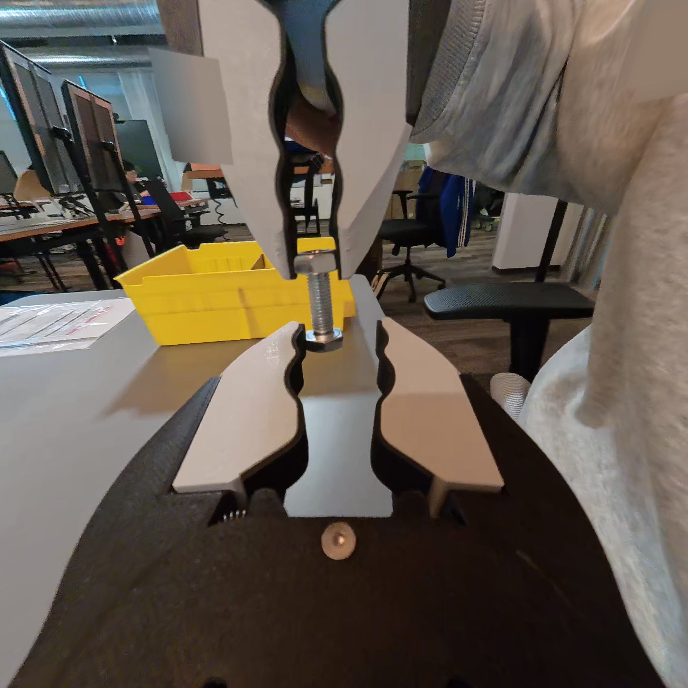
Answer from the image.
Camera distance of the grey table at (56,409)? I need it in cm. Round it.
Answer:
30
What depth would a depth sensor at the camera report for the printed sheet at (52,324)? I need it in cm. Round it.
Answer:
50
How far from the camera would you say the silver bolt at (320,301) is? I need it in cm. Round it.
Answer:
12
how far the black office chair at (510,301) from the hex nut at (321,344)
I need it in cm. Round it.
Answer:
38
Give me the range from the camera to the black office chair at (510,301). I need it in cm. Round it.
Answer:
41
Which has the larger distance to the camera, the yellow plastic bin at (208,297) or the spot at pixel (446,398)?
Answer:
yellow plastic bin at (208,297)
